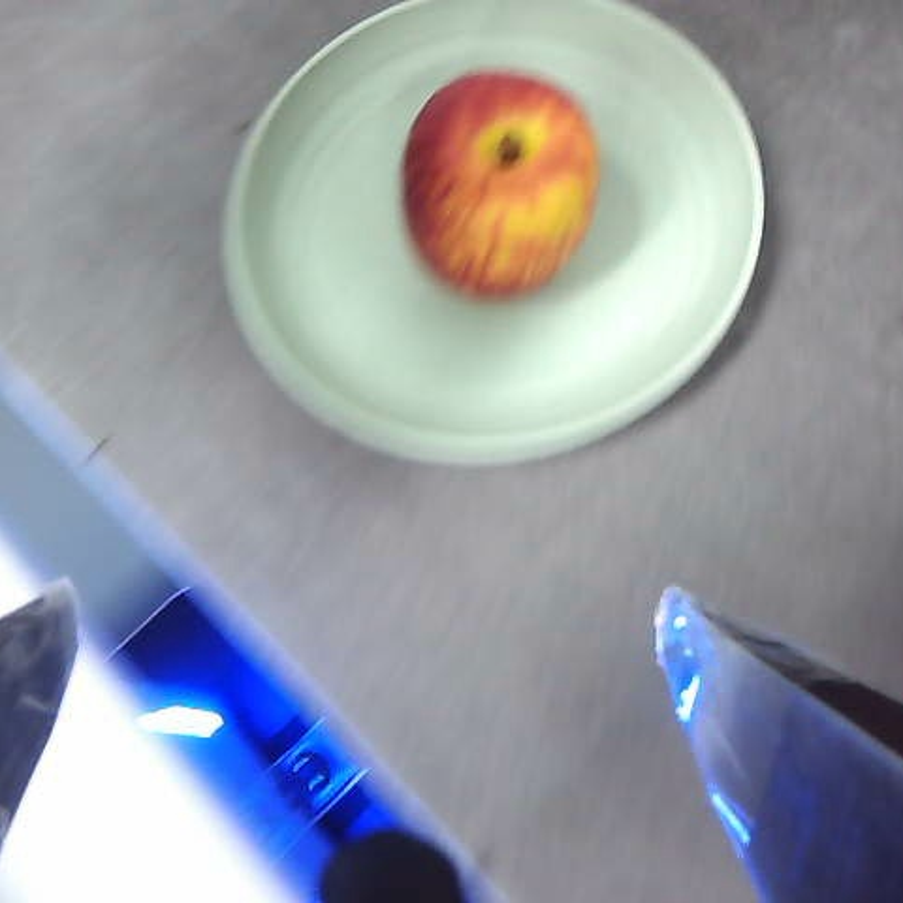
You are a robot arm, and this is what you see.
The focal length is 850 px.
[INFO] nearer item, the green plate vs the red apple: the red apple
[INFO] the red apple @ (499, 181) / the green plate @ (320, 322) distance: 10 centimetres
[INFO] width of the red apple in scene: 6 centimetres
